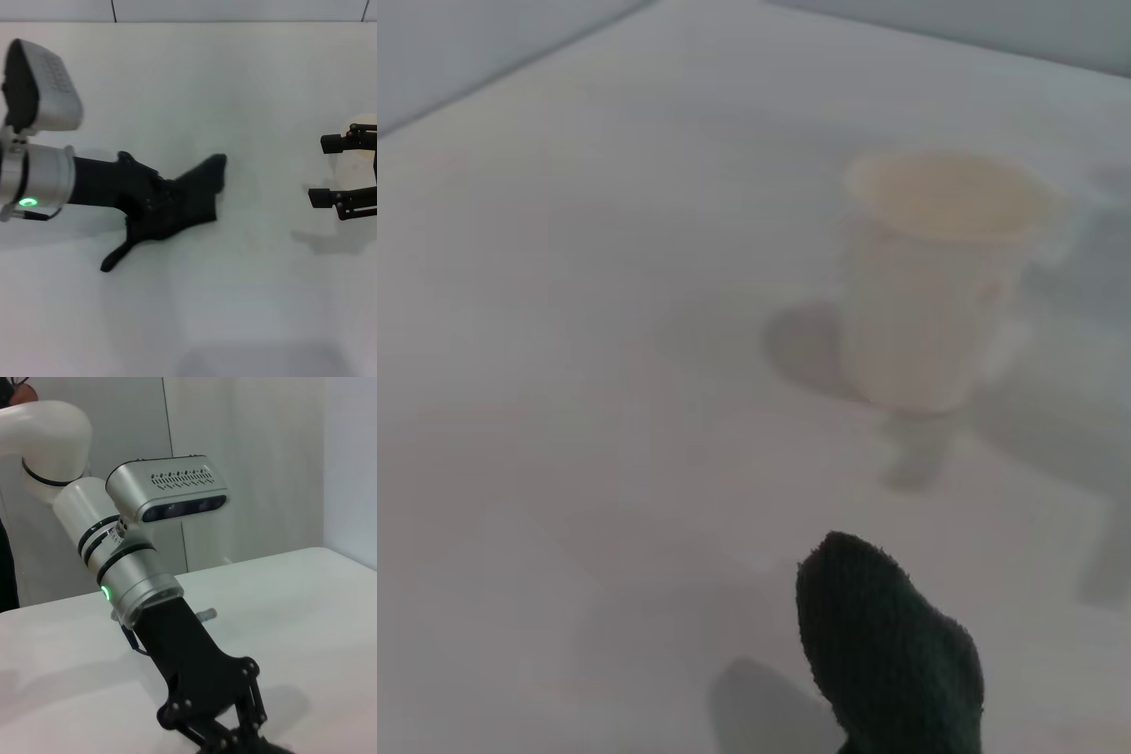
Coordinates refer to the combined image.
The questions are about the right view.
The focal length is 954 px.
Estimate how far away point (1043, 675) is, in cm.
27.0
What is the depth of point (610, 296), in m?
0.404
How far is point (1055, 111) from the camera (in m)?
0.631
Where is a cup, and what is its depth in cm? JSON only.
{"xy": [937, 281], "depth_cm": 31.4}
